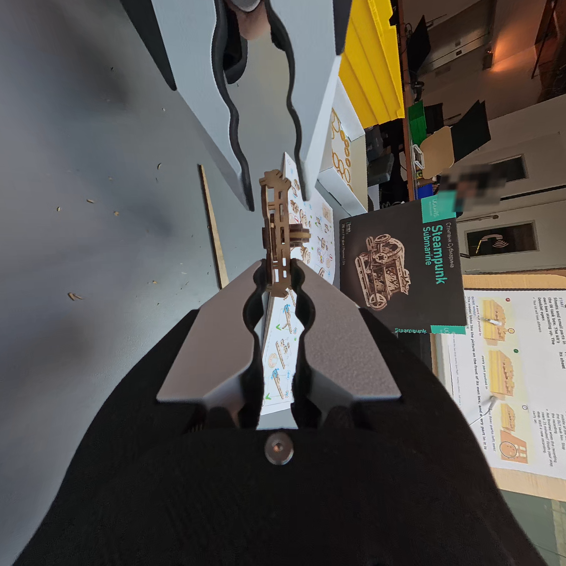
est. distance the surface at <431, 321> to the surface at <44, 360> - 0.38 meters.
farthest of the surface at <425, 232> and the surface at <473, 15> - The surface at <473, 15>.
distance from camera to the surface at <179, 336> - 0.08 meters.
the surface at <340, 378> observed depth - 0.07 meters.
